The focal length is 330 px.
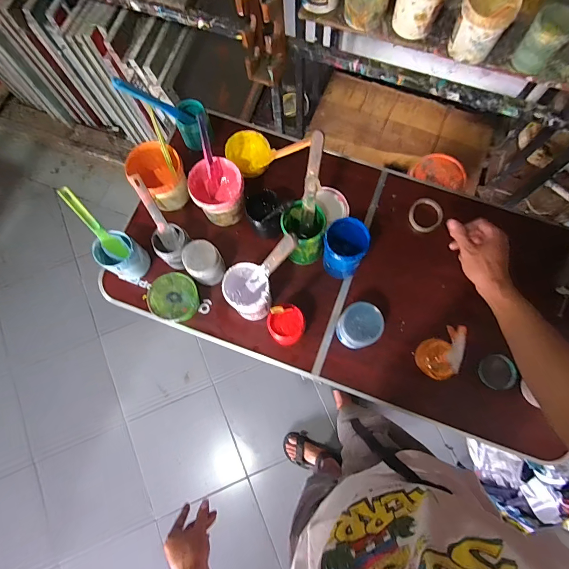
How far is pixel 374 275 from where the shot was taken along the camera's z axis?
0.869m

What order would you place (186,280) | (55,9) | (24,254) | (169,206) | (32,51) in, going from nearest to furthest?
(186,280), (169,206), (55,9), (32,51), (24,254)

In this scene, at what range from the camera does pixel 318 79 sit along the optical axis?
1607 millimetres

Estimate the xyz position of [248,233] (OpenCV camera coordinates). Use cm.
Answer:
(-9.2, -13.3, 89.3)

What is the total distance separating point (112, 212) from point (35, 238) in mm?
390

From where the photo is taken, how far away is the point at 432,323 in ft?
2.643

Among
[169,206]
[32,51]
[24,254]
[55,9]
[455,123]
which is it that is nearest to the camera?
[169,206]

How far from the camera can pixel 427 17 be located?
84.6 cm

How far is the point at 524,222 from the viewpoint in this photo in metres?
0.897

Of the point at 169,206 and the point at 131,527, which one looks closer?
the point at 169,206

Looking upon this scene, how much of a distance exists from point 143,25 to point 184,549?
1.473 m

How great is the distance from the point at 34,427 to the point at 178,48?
1628mm

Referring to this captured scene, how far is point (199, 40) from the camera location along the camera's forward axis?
127.2 centimetres

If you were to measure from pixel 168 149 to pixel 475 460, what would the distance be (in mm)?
1414

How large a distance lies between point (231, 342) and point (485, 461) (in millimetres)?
970

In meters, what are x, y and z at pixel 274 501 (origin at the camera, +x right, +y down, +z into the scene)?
(-0.041, 0.898, 1.342)

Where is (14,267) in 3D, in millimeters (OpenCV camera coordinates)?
(-1315, -76, 1674)

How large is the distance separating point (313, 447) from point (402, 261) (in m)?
0.878

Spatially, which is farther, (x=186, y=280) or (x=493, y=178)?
(x=493, y=178)

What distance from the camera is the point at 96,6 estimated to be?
1.101m

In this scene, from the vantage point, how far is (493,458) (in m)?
1.049

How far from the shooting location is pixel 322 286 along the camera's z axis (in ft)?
2.790

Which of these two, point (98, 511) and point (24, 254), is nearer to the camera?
point (98, 511)
